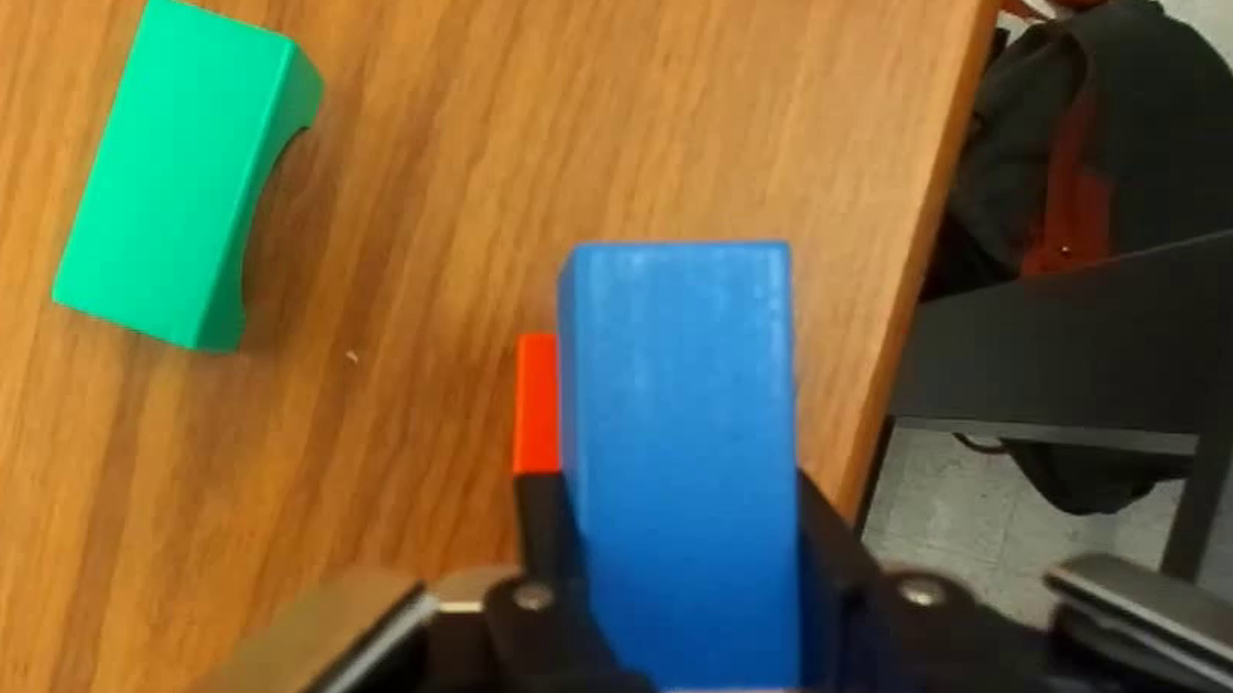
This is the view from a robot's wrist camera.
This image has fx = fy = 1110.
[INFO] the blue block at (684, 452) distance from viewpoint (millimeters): 154
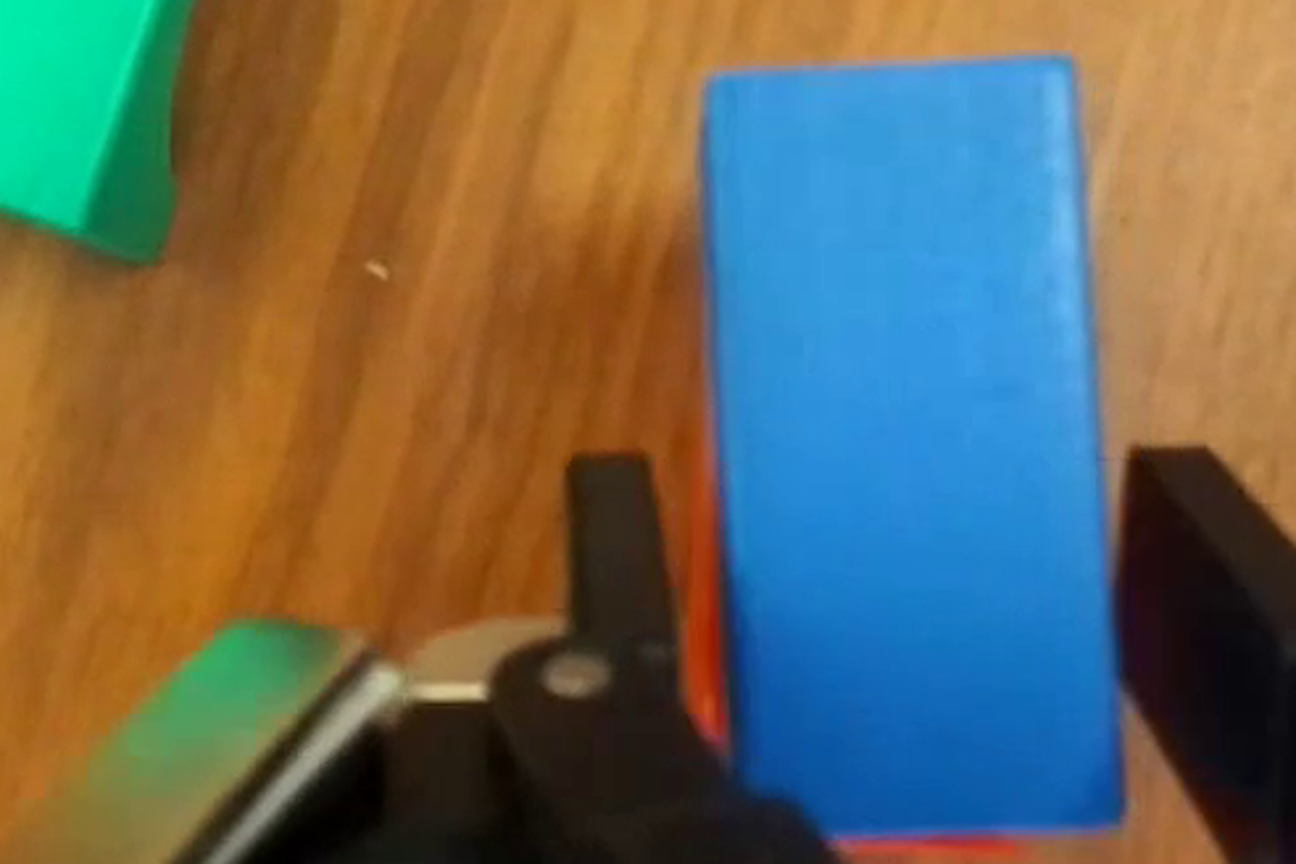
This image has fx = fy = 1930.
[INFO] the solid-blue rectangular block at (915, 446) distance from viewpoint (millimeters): 153
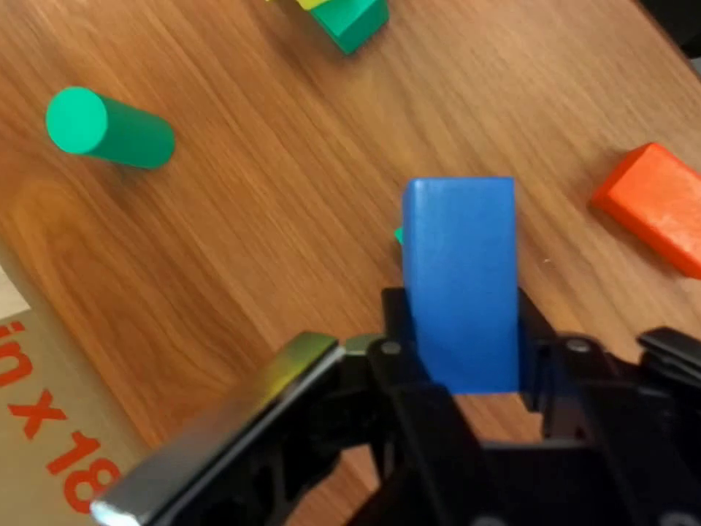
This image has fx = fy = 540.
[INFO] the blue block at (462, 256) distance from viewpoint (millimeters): 155
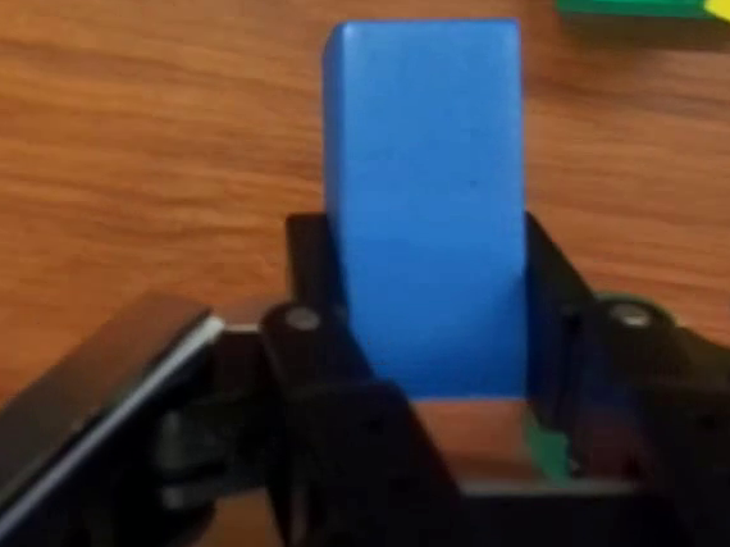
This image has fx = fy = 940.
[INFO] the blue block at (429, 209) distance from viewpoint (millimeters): 154
